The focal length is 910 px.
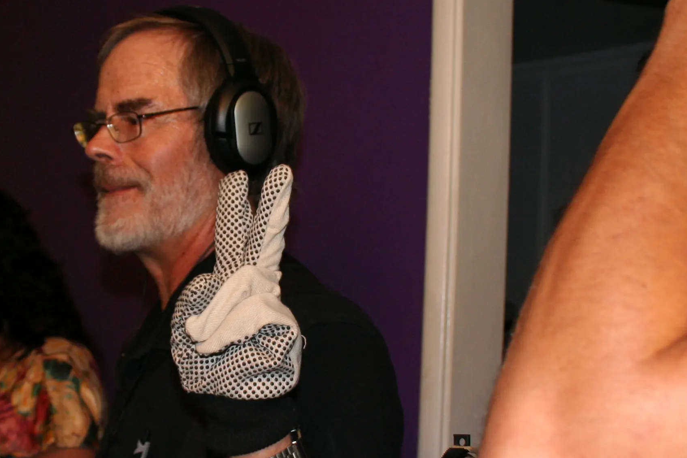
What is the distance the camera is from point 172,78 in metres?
1.53

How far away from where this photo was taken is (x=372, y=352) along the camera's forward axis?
1187mm

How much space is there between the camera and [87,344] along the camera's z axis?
2.33 meters

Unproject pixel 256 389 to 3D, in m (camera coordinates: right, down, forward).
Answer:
(-0.09, 0.17, 0.93)

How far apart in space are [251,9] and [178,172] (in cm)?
89

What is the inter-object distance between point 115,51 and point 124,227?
336mm

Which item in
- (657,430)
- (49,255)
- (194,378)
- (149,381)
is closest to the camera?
(657,430)

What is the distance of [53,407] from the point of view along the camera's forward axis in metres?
1.91

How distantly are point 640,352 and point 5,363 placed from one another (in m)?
1.97

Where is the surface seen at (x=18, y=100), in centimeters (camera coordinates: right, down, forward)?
(-112, -44, 306)

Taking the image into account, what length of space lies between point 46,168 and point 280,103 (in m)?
1.57

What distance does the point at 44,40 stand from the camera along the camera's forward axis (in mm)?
2961

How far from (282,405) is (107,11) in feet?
6.71

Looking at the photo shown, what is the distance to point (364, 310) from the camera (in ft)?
5.83

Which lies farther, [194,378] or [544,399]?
[194,378]

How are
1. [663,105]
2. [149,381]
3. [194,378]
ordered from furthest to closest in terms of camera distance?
[149,381] → [194,378] → [663,105]

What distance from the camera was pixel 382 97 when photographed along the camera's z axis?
1956mm

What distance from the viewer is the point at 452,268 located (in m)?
1.78

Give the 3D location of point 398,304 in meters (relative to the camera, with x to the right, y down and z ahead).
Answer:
(0.11, 0.16, 1.88)

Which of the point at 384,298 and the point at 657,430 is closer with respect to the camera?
the point at 657,430

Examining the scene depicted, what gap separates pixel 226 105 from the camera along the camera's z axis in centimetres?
138

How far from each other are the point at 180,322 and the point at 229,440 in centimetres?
15

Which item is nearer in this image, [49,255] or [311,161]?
[311,161]
